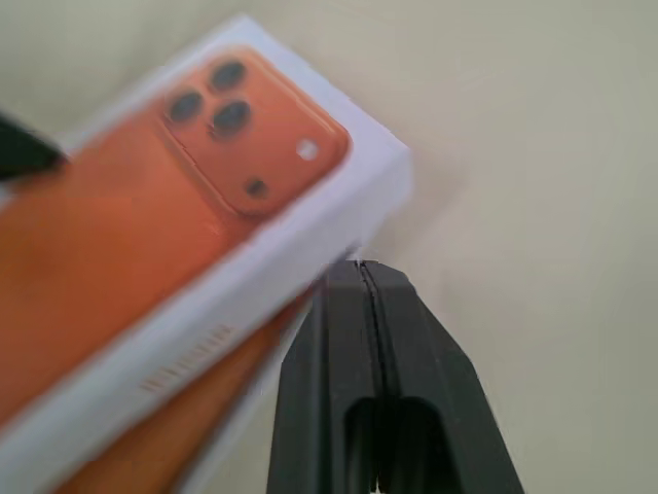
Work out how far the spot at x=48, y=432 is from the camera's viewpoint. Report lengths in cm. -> Its depth is about 11 cm.
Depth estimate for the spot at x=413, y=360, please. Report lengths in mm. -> 61 mm from the camera.
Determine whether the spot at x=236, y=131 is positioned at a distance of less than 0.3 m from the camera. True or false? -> true
